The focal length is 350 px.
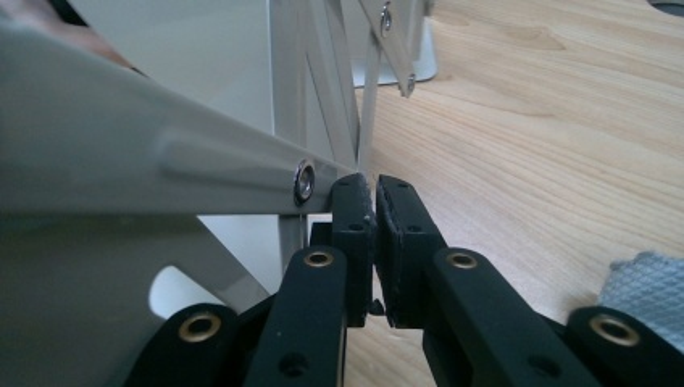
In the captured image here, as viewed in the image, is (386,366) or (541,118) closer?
(386,366)

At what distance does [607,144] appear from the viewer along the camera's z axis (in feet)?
0.60

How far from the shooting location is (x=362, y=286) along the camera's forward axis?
0.269 ft

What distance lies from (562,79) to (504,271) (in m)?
0.14

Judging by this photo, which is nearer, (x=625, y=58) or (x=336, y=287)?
(x=336, y=287)

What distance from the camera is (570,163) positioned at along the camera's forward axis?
180 millimetres

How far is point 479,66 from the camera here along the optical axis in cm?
23.0

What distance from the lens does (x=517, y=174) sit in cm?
18.1

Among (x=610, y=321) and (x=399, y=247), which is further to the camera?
(x=399, y=247)

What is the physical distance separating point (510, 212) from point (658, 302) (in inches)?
2.63

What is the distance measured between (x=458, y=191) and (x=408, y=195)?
94 millimetres

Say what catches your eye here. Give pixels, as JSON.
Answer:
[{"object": "rivet", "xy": [304, 179]}]

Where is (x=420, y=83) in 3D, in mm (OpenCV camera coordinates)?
(52, -73, 229)

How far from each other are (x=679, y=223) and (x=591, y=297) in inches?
2.25

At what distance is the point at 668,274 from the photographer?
0.357ft

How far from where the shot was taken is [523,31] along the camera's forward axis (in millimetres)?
243

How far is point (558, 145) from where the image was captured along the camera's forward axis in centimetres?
18.7

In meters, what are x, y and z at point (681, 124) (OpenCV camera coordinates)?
(0.179, -0.037, 0.183)
